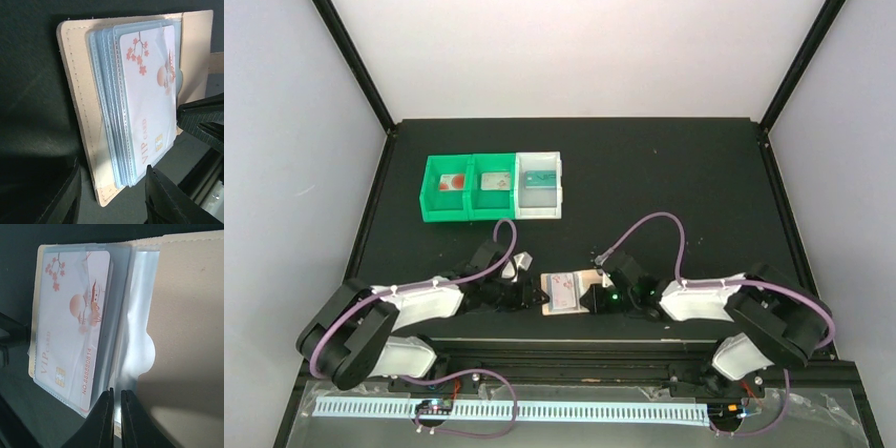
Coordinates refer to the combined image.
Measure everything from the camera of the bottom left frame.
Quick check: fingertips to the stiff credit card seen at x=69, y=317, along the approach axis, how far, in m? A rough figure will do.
Approx. 0.03 metres
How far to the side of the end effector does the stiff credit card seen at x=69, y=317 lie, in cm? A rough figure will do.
Left: 3 centimetres
